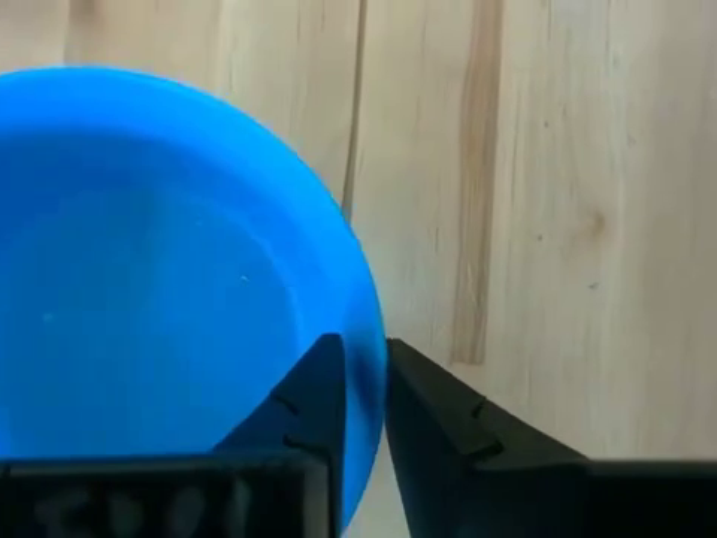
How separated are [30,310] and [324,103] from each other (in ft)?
0.329

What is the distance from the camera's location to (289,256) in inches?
4.96

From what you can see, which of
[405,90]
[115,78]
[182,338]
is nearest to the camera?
[115,78]

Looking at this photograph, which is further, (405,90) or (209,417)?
(405,90)

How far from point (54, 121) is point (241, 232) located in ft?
0.163

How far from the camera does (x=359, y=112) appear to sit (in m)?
0.146

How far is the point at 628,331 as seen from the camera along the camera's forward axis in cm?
15.6

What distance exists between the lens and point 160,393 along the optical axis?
127mm

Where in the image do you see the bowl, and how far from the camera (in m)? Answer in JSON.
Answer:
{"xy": [99, 284], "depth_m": 0.125}

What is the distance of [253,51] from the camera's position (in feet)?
0.466

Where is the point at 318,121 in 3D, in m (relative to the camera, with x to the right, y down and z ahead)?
(-0.012, -0.044, 0.144)

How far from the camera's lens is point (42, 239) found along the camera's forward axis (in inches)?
4.75

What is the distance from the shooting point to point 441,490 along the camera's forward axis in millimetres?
69

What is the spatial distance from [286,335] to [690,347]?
0.128 meters

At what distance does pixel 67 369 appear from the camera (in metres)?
0.123

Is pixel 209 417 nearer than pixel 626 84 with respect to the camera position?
Yes

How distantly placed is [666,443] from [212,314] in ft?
0.473

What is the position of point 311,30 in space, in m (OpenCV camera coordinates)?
(-0.014, -0.072, 0.145)
